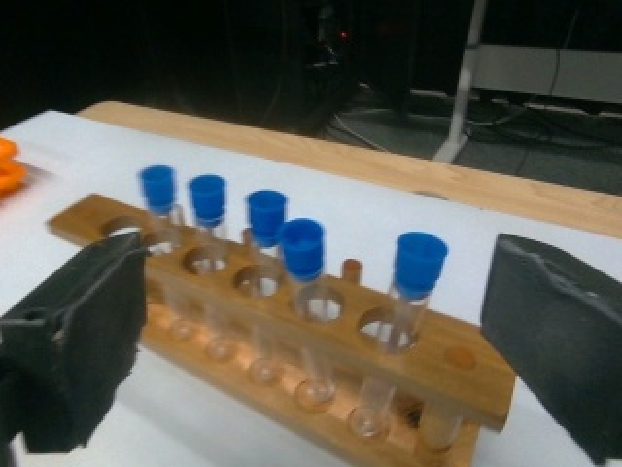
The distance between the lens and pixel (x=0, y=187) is 39.8 cm.
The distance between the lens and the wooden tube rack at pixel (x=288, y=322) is 16.9 cm.
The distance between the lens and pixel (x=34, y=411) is 6.0 cm.
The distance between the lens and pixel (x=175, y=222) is 20.2 cm.
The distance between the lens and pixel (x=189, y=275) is 19.1 cm.
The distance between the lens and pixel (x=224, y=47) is 153.6 cm.
